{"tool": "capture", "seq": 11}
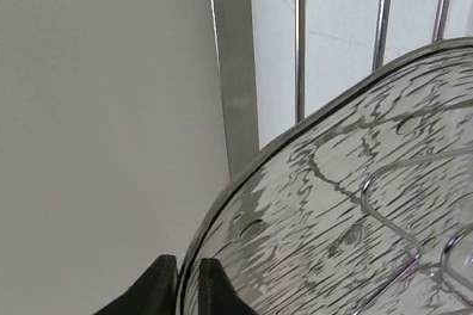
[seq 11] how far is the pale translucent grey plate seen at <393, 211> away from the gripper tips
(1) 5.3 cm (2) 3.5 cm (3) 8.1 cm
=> 3
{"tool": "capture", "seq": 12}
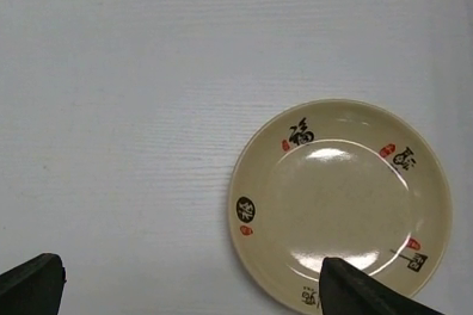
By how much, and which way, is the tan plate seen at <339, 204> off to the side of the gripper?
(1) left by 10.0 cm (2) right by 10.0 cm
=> 2
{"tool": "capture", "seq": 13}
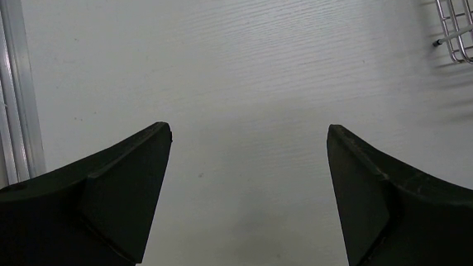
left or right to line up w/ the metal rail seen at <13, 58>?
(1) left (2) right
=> 1
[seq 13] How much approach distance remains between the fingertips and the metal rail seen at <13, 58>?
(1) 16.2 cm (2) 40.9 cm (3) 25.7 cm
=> 1
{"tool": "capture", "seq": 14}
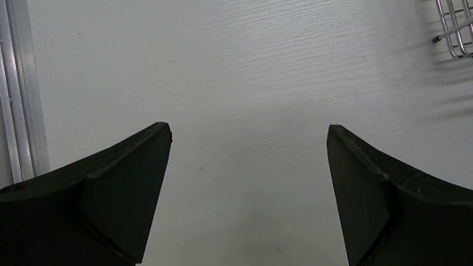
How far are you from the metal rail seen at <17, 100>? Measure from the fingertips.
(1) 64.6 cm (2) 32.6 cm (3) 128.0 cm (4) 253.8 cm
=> 2
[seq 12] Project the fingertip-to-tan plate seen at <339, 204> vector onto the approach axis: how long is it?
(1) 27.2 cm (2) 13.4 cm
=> 2
